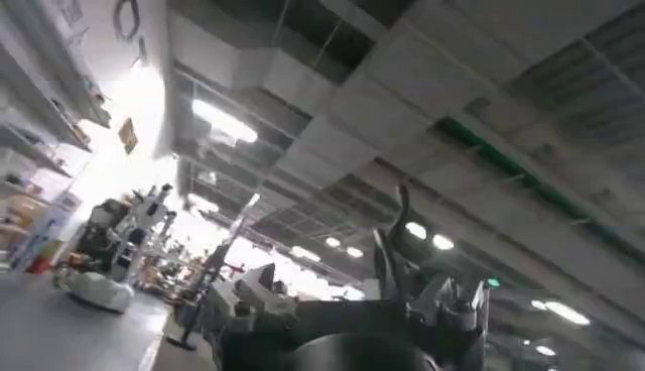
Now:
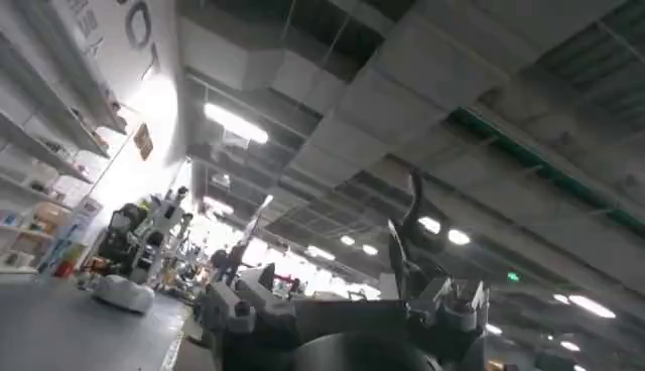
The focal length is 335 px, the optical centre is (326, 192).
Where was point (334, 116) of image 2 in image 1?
[323, 118]
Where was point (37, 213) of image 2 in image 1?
[12, 206]
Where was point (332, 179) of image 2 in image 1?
[319, 181]
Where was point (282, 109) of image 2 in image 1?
[271, 109]
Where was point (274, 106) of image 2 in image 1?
[263, 105]
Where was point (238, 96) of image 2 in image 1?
[227, 93]
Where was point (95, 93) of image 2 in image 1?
[78, 85]
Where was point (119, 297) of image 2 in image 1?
[97, 296]
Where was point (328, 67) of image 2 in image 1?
[318, 69]
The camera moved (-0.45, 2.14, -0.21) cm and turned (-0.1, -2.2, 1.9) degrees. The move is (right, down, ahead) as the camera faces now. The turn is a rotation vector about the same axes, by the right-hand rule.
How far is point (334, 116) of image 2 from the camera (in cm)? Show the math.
Same point in image 1: (323, 118)
Lens distortion: small
Without the rotation = (323, 118) rotated by (0.1, 2.2, -1.9) degrees = (333, 117)
Shift in x = 333 − 334 = -1 px, too small to triangulate
Depth by eye ≈ 507.7 cm
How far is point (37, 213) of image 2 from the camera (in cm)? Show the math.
Same point in image 1: (12, 206)
Lens distortion: small
Without the rotation = (12, 206) rotated by (0.1, 2.2, -1.9) degrees = (36, 215)
Shift in y = 215 − 213 = 2 px, too small to triangulate
Depth by eye ≈ 345.9 cm
